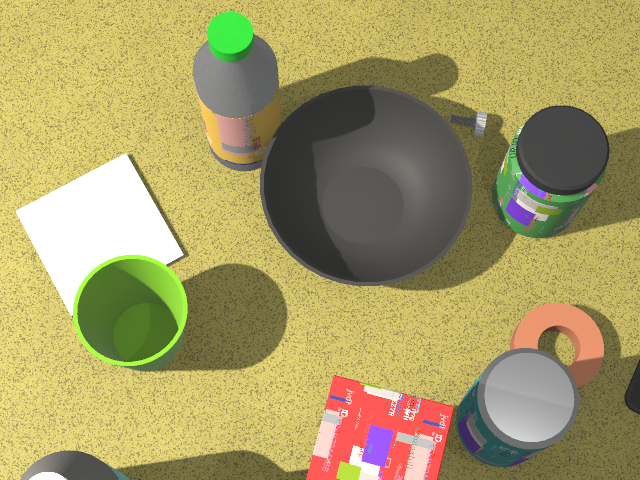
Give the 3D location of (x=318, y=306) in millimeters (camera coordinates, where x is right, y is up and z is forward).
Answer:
(-1, -51, 897)

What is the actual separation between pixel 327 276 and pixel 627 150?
0.274 meters

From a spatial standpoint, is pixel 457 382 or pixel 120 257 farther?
pixel 457 382

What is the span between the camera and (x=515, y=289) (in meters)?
0.902

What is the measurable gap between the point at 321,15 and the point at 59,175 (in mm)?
250

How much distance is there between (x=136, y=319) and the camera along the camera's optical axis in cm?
88.9

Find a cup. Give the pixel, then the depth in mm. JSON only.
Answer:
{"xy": [131, 313], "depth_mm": 890}

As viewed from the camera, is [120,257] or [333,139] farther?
[333,139]

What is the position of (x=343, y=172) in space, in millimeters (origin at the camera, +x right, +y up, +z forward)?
(19, 53, 924)

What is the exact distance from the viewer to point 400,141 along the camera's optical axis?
0.918m

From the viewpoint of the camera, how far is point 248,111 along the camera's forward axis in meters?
0.816

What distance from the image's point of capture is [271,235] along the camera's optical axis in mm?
913

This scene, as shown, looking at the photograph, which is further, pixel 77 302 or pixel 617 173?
pixel 617 173

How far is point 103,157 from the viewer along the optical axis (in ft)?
3.052

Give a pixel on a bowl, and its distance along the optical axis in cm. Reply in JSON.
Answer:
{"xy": [366, 185], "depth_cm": 92.1}

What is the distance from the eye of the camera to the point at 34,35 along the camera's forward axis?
37.81 inches

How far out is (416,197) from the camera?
0.917 meters

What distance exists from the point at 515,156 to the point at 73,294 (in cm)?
34.7

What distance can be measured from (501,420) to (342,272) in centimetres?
18.6
